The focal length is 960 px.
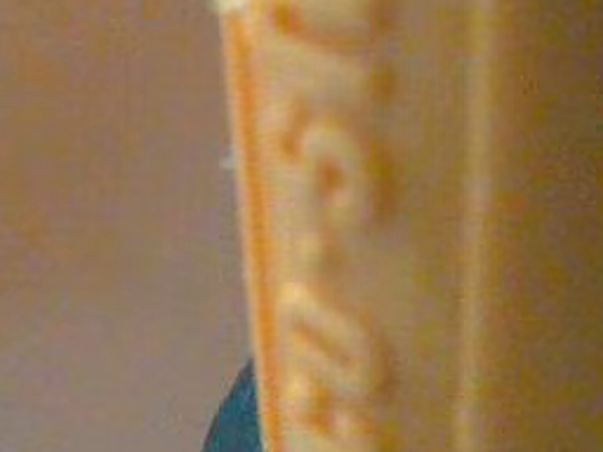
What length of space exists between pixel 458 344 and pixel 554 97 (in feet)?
0.054

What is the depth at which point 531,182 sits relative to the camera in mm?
50

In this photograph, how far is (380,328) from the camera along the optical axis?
0.059 metres

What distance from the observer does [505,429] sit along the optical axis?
0.186ft

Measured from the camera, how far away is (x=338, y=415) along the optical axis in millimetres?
64

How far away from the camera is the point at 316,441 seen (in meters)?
0.066

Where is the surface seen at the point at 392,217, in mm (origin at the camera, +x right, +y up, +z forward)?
(5, 0, 55)

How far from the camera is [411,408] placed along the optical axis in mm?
60

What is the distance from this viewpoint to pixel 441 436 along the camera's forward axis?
5.9 cm

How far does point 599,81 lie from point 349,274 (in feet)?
0.066

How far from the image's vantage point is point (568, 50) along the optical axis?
1.81 inches

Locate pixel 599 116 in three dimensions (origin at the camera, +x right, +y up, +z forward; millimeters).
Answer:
(15, 5, 47)

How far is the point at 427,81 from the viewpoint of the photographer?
5.0cm

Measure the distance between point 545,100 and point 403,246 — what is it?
0.013m

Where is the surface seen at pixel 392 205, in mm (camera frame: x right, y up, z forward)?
(5, 1, 55)
